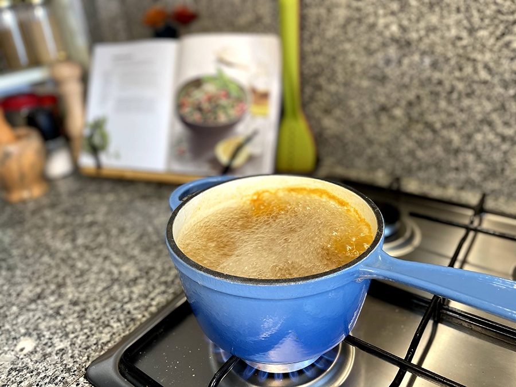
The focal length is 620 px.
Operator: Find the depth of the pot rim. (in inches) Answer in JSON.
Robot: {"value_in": 24.2}
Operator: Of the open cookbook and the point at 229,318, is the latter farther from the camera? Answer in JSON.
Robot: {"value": false}
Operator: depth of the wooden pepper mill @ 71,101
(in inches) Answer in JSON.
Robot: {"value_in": 45.6}
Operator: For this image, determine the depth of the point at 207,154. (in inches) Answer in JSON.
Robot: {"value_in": 41.2}
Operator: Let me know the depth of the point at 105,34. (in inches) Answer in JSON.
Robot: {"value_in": 48.1}
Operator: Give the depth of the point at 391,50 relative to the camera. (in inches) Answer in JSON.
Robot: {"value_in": 37.2}
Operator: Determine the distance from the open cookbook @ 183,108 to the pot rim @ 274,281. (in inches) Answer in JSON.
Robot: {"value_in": 20.6}
